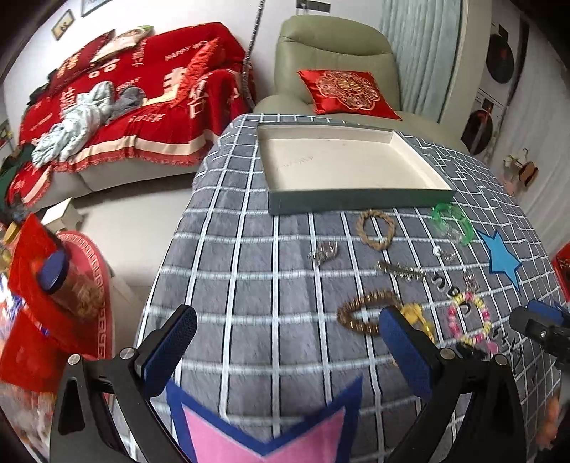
Input: Does the empty shallow grey tray @ (356, 203) appear deeper in the image than the red-covered sofa @ (155, 128)? Answer yes or no.
Output: No.
Input: The green armchair @ (338, 64) is less than 80 in from camera, true? Answer yes or no.
Output: Yes.
Input: Which one is deeper in the image, the spot at pixel (169, 307) or the spot at pixel (371, 140)?
Output: The spot at pixel (371, 140).
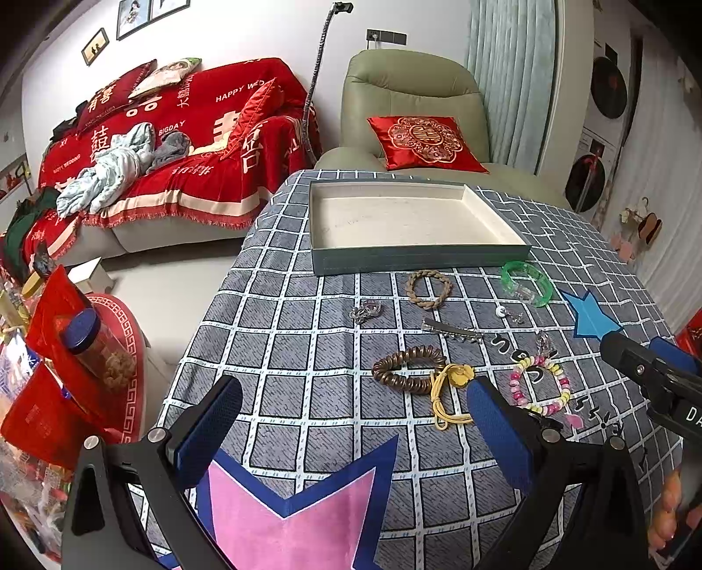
Input: Does the silver hair clip @ (452, 330) appear deeper in the image than the red-covered sofa @ (197, 179)? Answer yes or no.
Output: No.
Input: The spot at pixel (210, 315) is less than 20 in from camera, true? Answer yes or no.
Output: Yes.
Input: Which one is deeper in the image, the empty shallow box @ (408, 219) or the spot at pixel (510, 310)?
Output: The empty shallow box @ (408, 219).
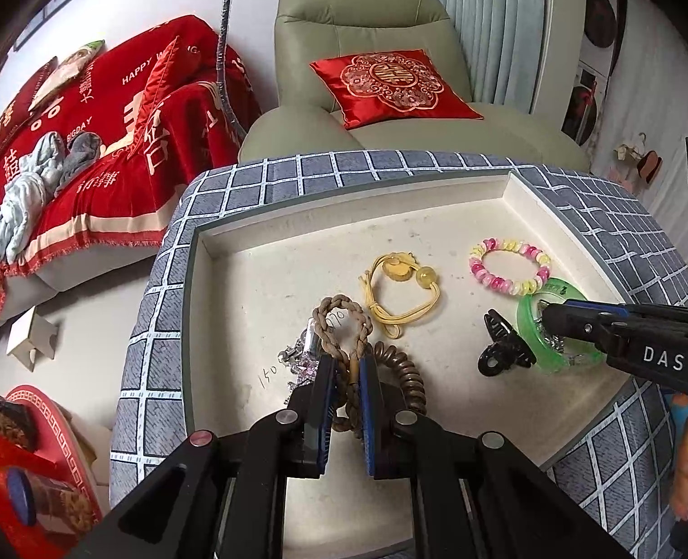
Input: Does the shallow cream tray @ (237, 272) appear deeper in the image than the spot at pixel (537, 409)? Answer yes or no.
Output: Yes.
Input: The spot at pixel (483, 295) is less than 3 in from camera, true? Answer yes or no.
Output: No.
Input: Which one is deeper in the image, the spot at pixel (260, 282) or the spot at pixel (529, 102)?
Output: The spot at pixel (529, 102).
